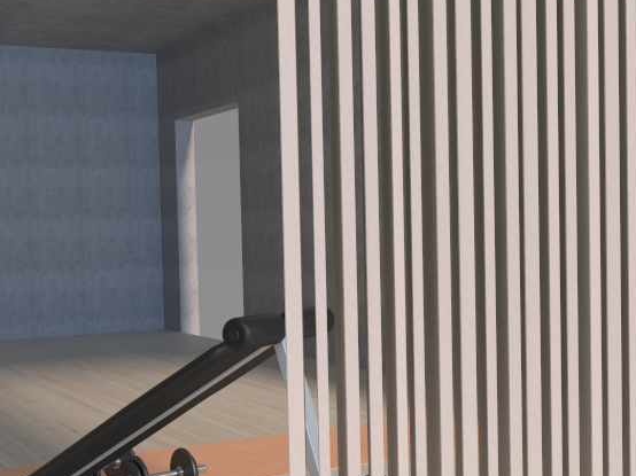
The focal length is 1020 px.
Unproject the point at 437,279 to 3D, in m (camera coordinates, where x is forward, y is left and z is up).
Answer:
(1.07, -0.12, -0.04)

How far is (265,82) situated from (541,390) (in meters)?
7.11

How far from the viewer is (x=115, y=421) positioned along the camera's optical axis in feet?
8.83

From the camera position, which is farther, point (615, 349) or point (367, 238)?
point (615, 349)

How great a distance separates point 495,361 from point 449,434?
9 centimetres

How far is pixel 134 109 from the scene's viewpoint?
10093 mm

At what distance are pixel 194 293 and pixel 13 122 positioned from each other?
237 centimetres

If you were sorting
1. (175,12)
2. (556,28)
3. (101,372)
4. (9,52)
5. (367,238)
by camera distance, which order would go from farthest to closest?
(9,52)
(175,12)
(101,372)
(556,28)
(367,238)

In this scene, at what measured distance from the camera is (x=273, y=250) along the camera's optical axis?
26.5 feet

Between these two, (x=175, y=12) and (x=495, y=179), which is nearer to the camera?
(x=495, y=179)

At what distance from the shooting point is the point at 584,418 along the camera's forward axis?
3.90ft

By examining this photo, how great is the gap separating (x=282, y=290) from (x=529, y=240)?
685cm

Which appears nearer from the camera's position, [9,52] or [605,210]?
[605,210]

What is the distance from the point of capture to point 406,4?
1054mm

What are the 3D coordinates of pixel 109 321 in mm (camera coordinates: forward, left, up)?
(9943, 2060, -828)

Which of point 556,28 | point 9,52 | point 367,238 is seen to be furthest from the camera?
point 9,52

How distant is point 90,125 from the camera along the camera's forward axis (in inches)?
388

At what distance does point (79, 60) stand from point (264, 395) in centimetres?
512

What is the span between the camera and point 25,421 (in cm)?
519

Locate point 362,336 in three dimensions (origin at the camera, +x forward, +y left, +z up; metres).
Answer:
(6.95, -0.30, -0.67)

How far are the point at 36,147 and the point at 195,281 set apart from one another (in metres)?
1.99

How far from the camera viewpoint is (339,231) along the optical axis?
103 centimetres

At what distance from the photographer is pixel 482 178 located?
1.10 meters
